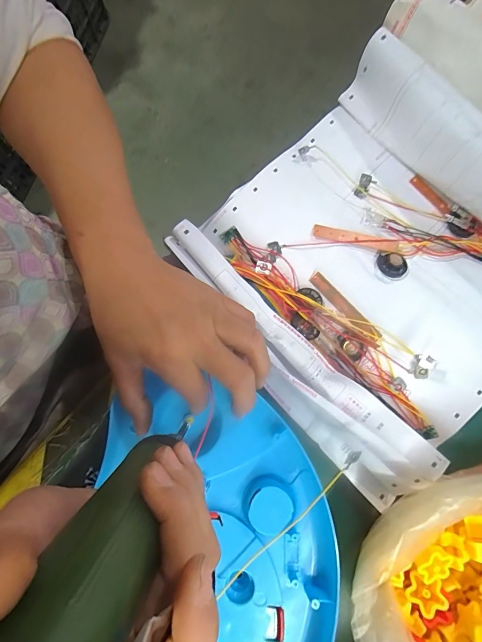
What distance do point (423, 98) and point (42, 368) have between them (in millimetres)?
391

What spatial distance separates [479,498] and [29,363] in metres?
0.315

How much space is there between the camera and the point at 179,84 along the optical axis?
1209 mm

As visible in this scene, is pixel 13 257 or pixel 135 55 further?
pixel 135 55

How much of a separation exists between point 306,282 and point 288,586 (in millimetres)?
239

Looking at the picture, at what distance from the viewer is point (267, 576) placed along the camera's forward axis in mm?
246

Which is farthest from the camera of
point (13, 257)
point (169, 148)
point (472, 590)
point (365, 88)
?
point (169, 148)

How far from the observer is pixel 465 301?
30.8cm

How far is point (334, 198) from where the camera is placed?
0.326 meters

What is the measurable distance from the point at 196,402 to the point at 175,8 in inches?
69.13

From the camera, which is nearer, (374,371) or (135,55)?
(374,371)

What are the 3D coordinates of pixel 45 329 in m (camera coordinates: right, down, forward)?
(-0.138, 0.006, 0.236)

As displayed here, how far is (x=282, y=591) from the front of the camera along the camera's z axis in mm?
244

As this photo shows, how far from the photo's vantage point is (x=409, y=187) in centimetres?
33.5

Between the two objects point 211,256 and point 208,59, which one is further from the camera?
point 208,59

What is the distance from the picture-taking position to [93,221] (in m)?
0.229

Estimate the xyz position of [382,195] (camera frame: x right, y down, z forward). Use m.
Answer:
(0.136, -0.121, 0.328)

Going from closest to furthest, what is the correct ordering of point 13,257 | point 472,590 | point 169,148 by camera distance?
1. point 13,257
2. point 472,590
3. point 169,148

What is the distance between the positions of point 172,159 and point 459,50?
1043 millimetres

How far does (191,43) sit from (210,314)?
4.899 feet

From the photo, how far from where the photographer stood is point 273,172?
32.4cm

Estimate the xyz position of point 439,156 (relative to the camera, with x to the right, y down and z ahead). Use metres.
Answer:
(0.179, -0.148, 0.307)

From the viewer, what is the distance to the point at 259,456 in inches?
10.29
